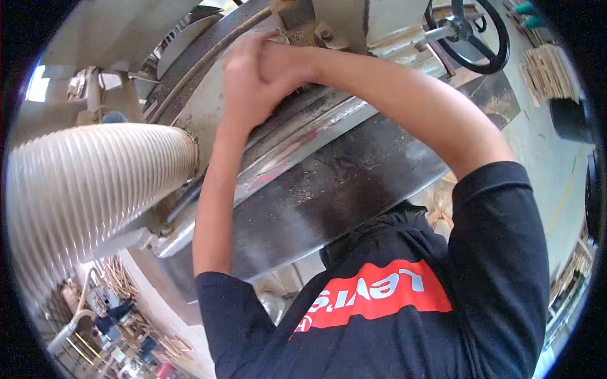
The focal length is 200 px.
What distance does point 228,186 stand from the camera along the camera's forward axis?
26.9 centimetres

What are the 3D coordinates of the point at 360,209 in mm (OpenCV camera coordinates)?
(154, 30, 505)

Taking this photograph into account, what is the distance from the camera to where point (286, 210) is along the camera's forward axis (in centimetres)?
53.5

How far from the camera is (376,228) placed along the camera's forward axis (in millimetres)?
434

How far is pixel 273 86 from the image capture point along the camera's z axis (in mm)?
211

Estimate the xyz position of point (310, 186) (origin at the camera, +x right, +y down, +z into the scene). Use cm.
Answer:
(2.0, -3.1, 50.9)

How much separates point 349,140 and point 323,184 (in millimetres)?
132

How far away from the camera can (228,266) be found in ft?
0.93

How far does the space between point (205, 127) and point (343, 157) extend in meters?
0.33

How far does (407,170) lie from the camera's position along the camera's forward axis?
0.45 m

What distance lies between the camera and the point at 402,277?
0.633ft

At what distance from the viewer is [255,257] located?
58.6cm

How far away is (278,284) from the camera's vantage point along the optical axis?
1.64 metres

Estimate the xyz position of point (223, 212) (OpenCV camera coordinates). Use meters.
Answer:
(-0.117, 0.020, 0.270)
